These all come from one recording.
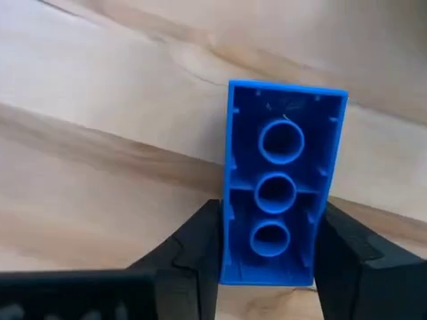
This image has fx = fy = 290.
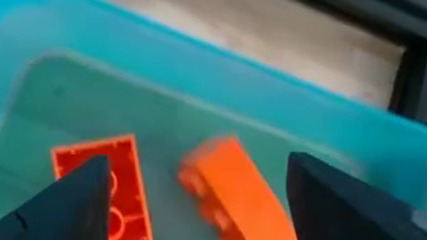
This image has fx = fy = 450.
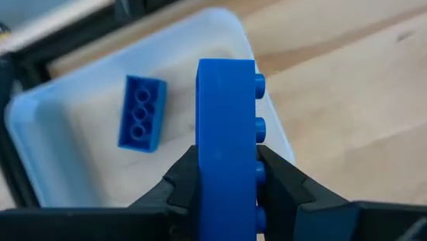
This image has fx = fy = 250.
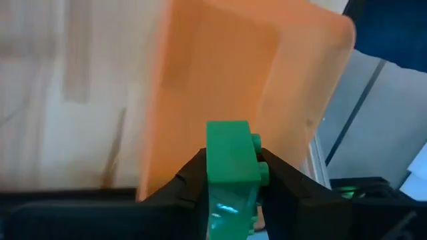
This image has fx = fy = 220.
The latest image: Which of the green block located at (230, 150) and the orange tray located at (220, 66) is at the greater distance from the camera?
The orange tray
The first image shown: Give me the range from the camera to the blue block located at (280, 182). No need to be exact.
Approx. 9 cm
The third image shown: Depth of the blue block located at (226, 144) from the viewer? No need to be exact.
Approx. 9 cm
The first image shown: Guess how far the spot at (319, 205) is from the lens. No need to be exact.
Approx. 8 cm
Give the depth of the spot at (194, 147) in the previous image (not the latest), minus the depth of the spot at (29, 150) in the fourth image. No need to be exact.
-6 cm
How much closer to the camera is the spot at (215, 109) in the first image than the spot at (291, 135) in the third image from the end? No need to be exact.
12 cm
